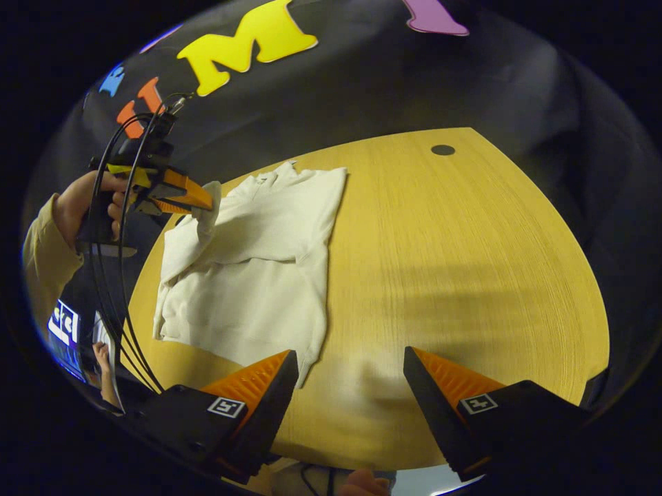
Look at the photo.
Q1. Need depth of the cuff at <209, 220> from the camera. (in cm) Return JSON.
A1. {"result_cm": 34.9}

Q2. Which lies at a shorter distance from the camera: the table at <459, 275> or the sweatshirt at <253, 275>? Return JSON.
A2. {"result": "table"}

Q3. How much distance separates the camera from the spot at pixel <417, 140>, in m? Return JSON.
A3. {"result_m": 0.478}

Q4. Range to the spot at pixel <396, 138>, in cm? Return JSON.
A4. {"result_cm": 51.2}

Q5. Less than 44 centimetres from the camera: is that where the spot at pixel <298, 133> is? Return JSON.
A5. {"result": false}

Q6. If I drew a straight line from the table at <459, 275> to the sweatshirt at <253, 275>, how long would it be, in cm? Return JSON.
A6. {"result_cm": 30.2}

